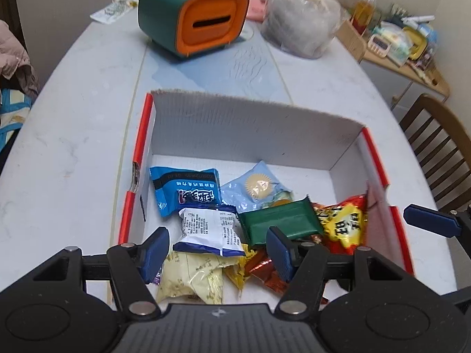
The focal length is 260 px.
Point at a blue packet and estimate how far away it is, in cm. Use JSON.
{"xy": [183, 189], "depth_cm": 27.7}
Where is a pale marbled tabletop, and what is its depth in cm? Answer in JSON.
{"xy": [59, 162], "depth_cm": 30.6}
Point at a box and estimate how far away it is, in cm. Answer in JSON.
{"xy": [255, 124], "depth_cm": 30.4}
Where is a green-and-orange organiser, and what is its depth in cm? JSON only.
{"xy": [193, 21], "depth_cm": 40.7}
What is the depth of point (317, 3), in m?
0.48
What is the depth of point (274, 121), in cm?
30.1
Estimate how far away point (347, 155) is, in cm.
33.4
